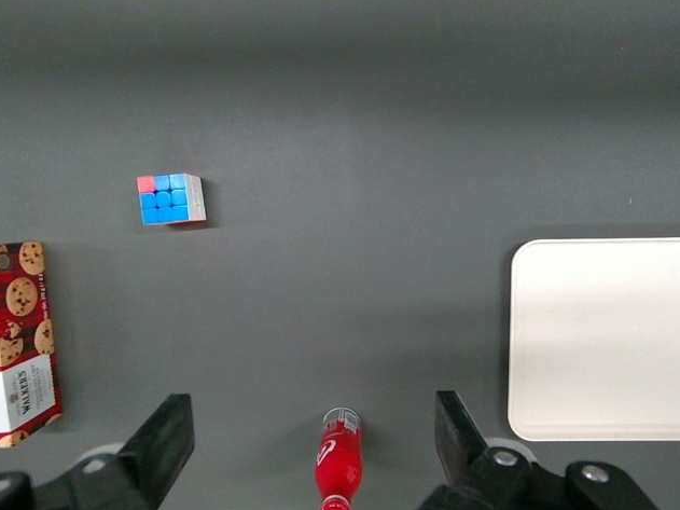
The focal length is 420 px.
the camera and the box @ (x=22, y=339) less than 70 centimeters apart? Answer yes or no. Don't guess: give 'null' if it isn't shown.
yes
